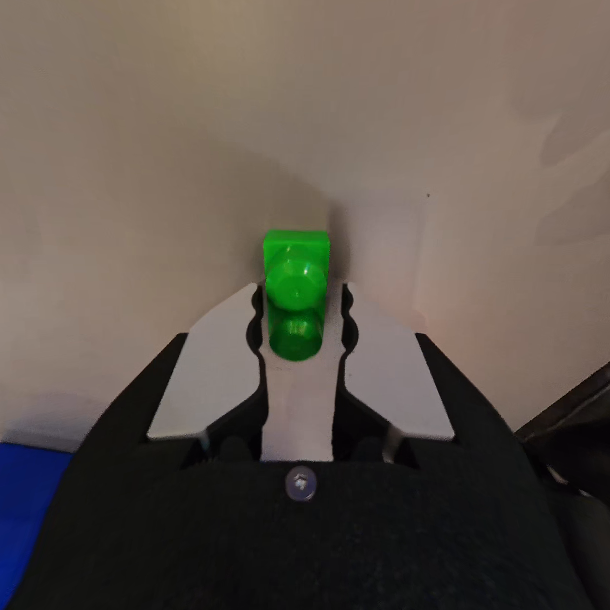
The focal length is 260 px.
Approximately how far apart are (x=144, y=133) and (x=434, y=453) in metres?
0.16

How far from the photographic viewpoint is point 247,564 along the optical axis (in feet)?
0.13

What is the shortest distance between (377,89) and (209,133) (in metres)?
0.07

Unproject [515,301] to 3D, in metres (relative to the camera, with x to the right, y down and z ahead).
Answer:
(0.130, -0.002, 0.158)

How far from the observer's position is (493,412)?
6.5 centimetres

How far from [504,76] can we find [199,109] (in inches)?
4.91

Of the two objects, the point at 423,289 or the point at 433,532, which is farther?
the point at 423,289

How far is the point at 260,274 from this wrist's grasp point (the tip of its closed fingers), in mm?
27

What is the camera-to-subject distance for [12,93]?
0.343 ft

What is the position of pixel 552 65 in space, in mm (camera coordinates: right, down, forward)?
(97, -94, 100)

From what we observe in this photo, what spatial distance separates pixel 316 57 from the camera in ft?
0.33

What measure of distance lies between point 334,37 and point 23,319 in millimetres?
231

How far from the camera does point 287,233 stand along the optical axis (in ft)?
0.42

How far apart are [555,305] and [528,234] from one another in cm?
5.8

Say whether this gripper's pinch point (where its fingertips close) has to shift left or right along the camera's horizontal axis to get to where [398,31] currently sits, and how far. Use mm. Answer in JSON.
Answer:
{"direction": "right", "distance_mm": 36}

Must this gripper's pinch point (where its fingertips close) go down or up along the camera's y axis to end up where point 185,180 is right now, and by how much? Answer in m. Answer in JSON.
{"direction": "up", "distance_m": 0.050}

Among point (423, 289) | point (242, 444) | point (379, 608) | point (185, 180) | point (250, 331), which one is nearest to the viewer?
point (379, 608)

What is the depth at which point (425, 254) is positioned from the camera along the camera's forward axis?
14.2 cm

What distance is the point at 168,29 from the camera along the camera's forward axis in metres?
0.10

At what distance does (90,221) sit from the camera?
132mm

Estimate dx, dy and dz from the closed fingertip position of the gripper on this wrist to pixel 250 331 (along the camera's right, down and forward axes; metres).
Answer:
(-0.019, 0.020, -0.048)

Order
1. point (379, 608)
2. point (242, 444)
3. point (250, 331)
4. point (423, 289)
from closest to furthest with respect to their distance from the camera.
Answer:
point (379, 608)
point (242, 444)
point (250, 331)
point (423, 289)

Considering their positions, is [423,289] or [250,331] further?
[423,289]

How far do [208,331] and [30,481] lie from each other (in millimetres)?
269

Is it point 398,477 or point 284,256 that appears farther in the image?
point 284,256

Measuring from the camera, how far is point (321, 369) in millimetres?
189

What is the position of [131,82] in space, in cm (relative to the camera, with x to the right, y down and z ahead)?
(-7.0, -9.0, 10.3)
